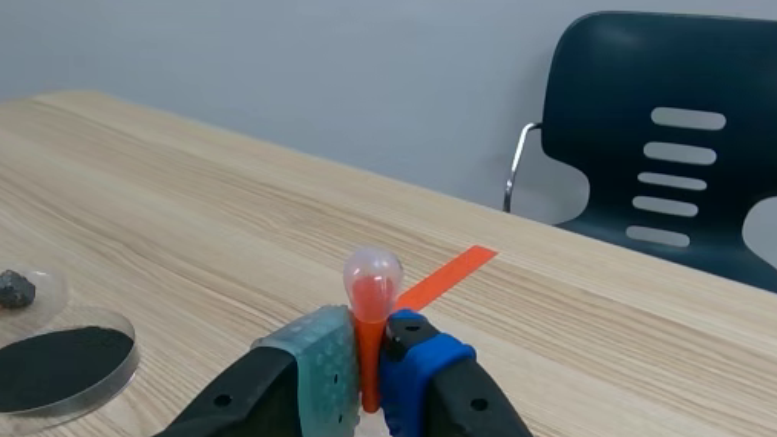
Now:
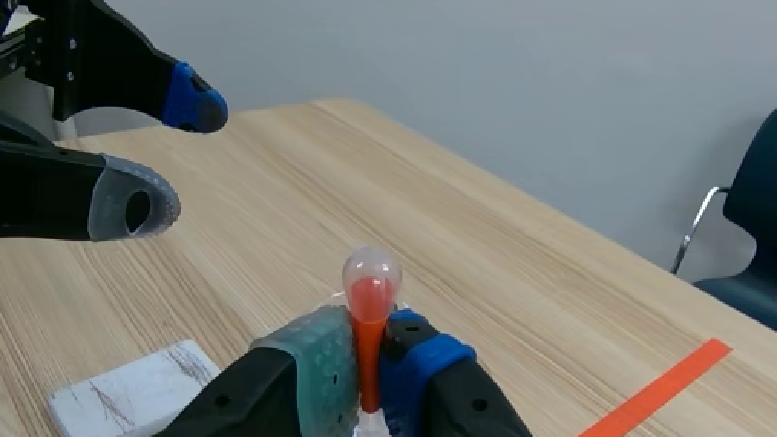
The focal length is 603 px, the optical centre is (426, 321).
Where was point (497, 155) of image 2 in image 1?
[300, 140]
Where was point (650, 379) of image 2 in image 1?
hidden
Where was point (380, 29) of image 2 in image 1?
[126, 18]
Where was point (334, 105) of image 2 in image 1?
[58, 97]
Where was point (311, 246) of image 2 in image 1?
out of view
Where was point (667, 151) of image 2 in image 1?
[475, 100]
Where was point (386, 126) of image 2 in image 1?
[118, 108]
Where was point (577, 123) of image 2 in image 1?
[374, 88]
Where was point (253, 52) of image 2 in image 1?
out of view
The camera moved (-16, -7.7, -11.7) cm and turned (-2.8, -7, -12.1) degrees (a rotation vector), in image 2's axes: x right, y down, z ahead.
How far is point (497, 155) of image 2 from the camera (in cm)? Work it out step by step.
Same point in image 1: (300, 140)
Lens distortion: small
Corrected for the turn = (300, 140) rotated by (2.8, 7, 12.1) degrees = (417, 95)
Shift in x = 417 - 497 = -80 px
Pixels from centre = 417 - 426 = -9 px
Depth = (focal length × move right - pixels from centre × move ahead) / shift = (603 × (-16) - (-9) × (-11.7)) / (-80) = (-9648 - 105.3) / (-80) = -9753.3 / (-80) = 121.9 cm
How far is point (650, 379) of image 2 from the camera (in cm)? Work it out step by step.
Same point in image 1: hidden, so can't triangulate
Depth ≈ 48.9 cm
